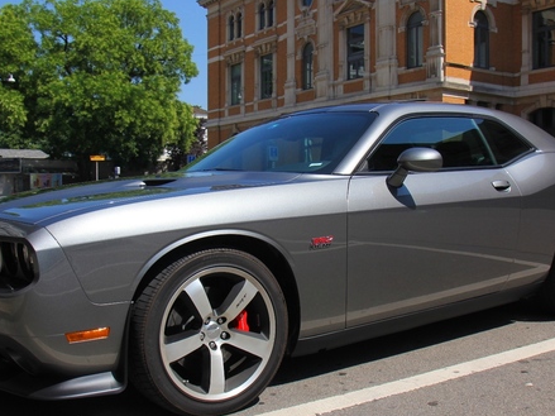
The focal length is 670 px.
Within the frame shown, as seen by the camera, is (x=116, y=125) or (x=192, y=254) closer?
(x=192, y=254)

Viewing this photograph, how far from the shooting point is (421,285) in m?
3.79

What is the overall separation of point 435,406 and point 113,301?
162 centimetres

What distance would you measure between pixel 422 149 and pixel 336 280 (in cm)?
85

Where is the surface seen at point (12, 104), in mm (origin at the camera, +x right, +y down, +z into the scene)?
(-17123, -6684, 43183)

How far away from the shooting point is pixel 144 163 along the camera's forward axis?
168ft

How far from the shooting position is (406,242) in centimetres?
368

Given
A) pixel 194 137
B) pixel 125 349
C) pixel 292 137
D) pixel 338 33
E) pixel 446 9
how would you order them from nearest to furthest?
pixel 125 349
pixel 292 137
pixel 446 9
pixel 338 33
pixel 194 137

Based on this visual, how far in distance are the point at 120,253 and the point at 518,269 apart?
276 centimetres

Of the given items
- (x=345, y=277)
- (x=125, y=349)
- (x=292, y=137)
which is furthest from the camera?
(x=292, y=137)

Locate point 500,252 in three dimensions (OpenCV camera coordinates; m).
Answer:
(1.40, 0.28, 4.23)

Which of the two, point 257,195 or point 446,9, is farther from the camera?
point 446,9

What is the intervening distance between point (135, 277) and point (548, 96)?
33.0 meters

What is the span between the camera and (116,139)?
45.6 m

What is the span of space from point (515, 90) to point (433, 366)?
32.4 metres

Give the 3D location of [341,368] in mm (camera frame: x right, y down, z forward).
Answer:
(373, 929, 3873)

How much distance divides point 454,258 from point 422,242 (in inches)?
12.0

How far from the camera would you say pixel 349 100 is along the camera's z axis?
3559 centimetres

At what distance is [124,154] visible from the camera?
47412 mm

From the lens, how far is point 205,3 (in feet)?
166

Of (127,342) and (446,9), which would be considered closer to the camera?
(127,342)

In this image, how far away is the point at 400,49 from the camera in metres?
33.7

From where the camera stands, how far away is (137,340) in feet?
9.37
